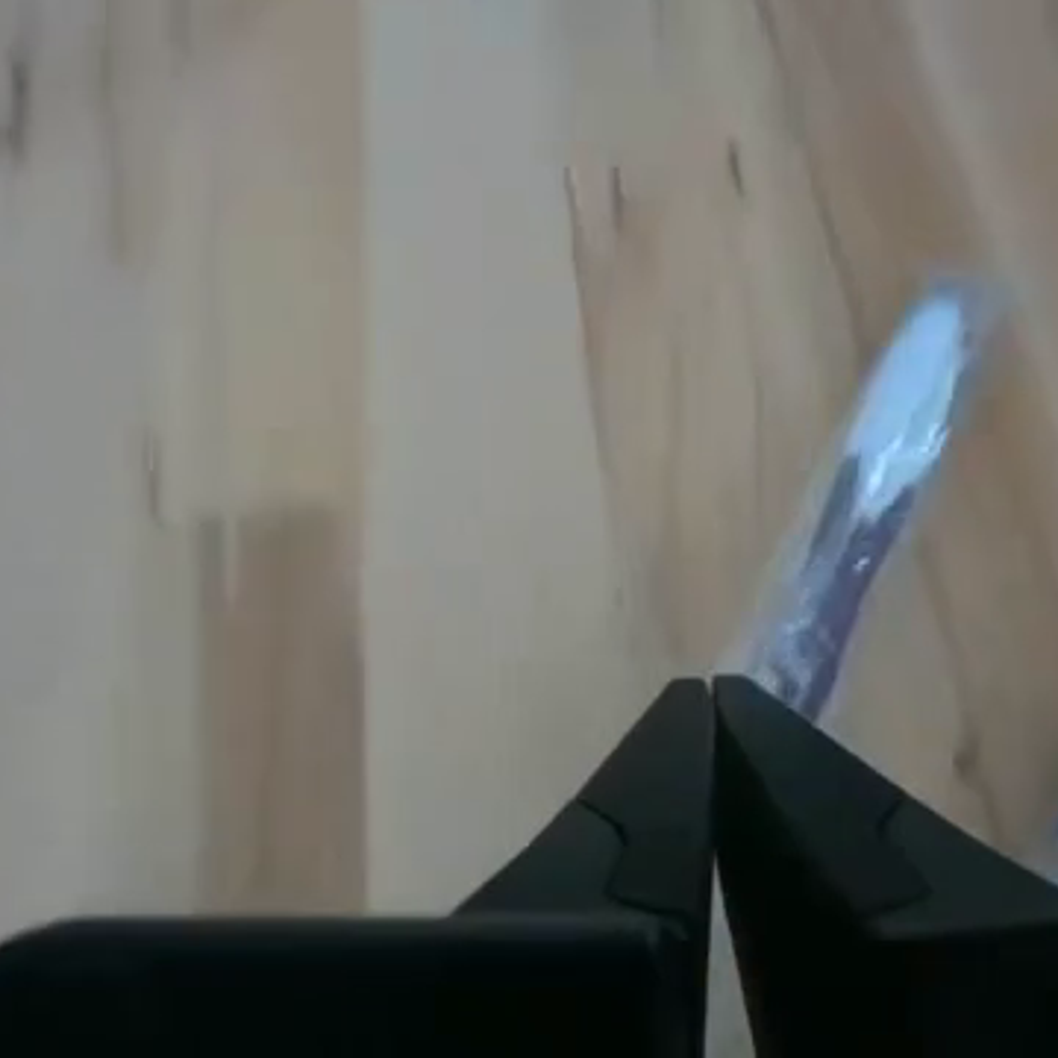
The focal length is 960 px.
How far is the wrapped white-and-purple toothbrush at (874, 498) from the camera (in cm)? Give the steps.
Real span ≈ 1.5 cm
Edges: (833, 480), (908, 514)
Span in pixels = √((908 − 833)² + (514 − 480)²) = 82 px
Depth = focal length × real span ÷ span in pixels = 960 × 1.5 ÷ 82 = 17.6 cm
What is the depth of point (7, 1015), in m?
0.035
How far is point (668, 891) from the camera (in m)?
0.060
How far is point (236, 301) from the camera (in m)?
0.194
